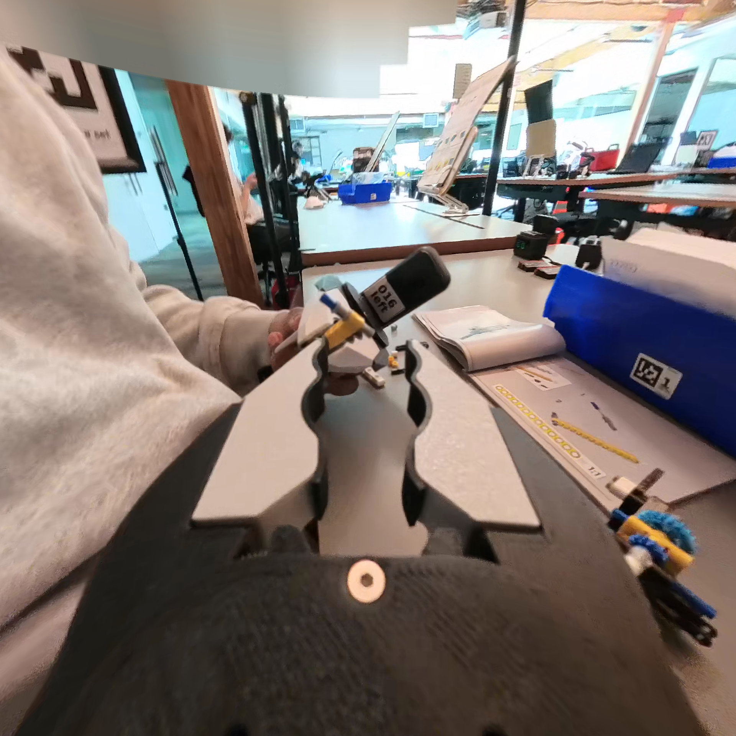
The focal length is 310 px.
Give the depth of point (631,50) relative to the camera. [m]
4.84 m
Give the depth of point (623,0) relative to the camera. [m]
4.70 m
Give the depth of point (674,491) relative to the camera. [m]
0.22 m
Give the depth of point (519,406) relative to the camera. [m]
0.30 m
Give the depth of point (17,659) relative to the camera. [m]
0.11 m
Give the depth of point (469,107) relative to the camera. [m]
1.16 m
